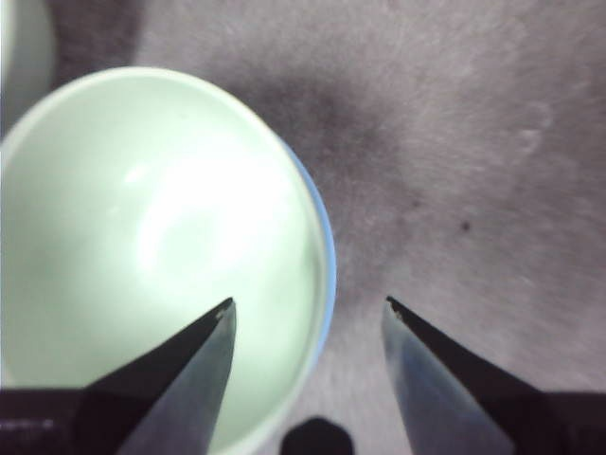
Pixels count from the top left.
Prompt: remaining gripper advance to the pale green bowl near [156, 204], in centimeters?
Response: approximately 7.5 cm

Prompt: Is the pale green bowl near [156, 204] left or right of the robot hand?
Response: left

